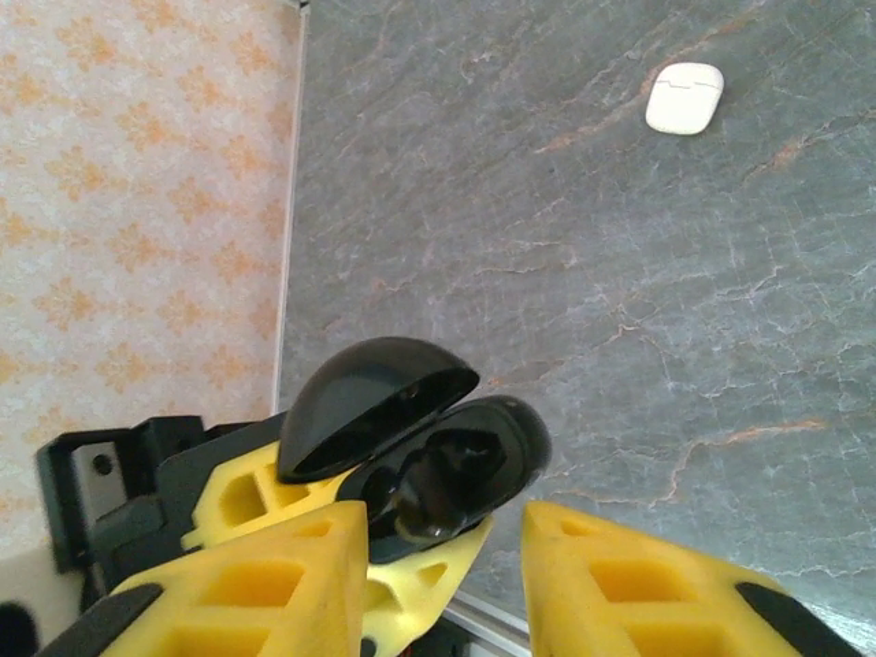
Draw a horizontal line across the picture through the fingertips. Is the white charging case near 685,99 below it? No
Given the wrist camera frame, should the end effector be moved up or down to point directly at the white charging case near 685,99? Up
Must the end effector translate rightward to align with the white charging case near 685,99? Yes
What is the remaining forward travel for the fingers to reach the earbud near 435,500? 0.9 cm
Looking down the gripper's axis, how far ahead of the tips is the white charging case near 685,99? 31.8 cm
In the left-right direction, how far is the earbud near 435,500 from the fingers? Left 0.2 cm
